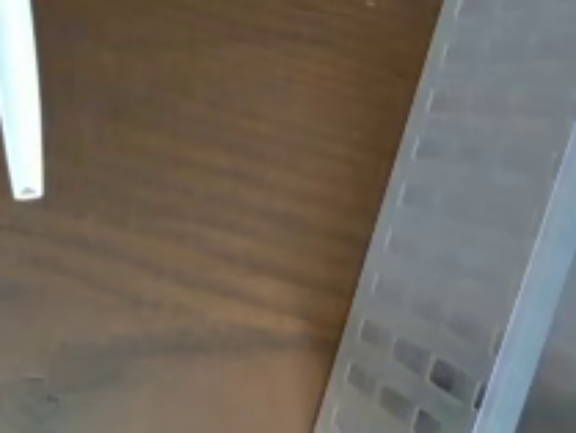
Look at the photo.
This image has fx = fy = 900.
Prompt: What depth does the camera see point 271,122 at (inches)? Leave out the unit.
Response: 10.4

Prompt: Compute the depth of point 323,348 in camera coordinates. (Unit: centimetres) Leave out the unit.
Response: 28.2

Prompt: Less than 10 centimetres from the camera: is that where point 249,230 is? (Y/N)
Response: N

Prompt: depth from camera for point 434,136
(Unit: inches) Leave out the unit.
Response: 10.3

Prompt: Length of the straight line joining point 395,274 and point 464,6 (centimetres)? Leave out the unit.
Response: 7.7

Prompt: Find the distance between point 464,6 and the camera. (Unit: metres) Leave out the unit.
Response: 0.266

